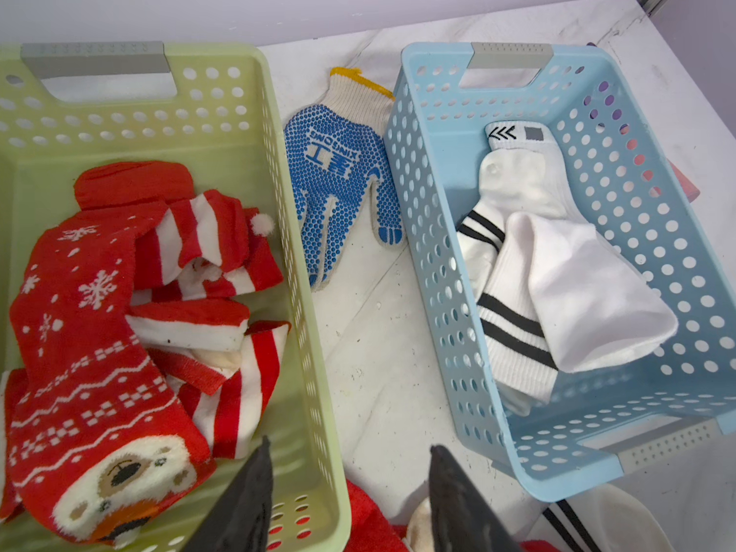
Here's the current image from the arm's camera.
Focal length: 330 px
### how far away is the spot at pixel (453,56) from the camera in this shot
Measure in cm. Just the number.
26.3

### How far off is the spot at pixel (613,272) from whoever took this picture in cm? Just the number.
25.9

### How much deeper does the spot at pixel (78,19) sit in the image than the spot at pixel (82,359) in cm? Just the number.
11.6

